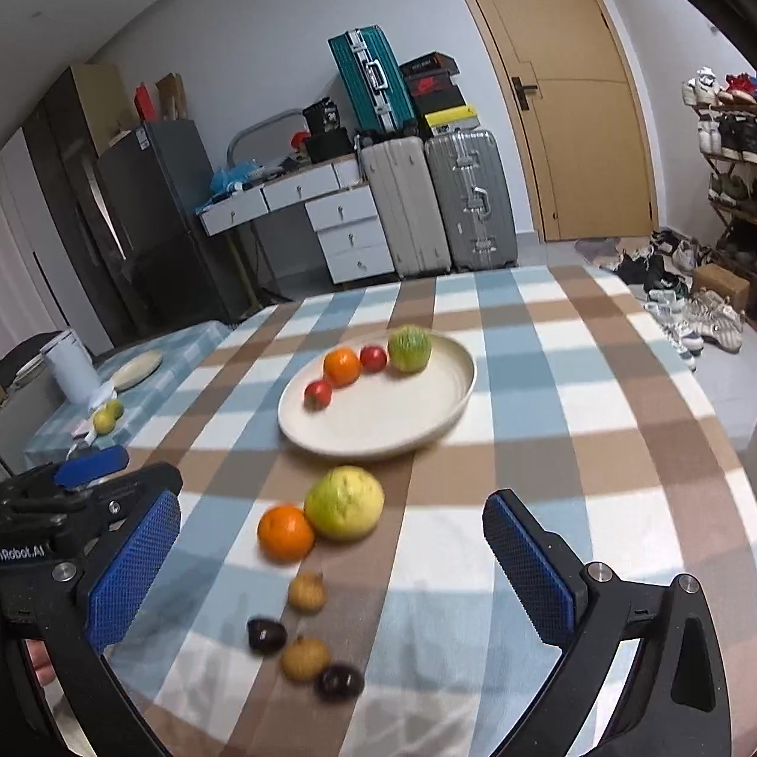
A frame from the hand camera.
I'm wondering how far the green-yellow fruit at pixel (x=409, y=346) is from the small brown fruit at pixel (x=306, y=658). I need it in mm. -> Going straight from the small brown fruit at pixel (x=306, y=658) to the green-yellow fruit at pixel (x=409, y=346) covers 292 mm.
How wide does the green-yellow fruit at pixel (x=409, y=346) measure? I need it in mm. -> The green-yellow fruit at pixel (x=409, y=346) is approximately 45 mm in width.
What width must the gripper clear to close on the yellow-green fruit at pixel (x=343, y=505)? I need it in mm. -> A gripper closing on the yellow-green fruit at pixel (x=343, y=505) needs an opening of about 52 mm.
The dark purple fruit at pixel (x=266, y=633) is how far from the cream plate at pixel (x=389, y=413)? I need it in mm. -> From the cream plate at pixel (x=389, y=413) to the dark purple fruit at pixel (x=266, y=633) it is 224 mm.
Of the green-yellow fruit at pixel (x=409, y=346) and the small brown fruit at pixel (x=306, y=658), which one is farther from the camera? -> Of the small brown fruit at pixel (x=306, y=658) and the green-yellow fruit at pixel (x=409, y=346), the one with the larger depth is the green-yellow fruit.
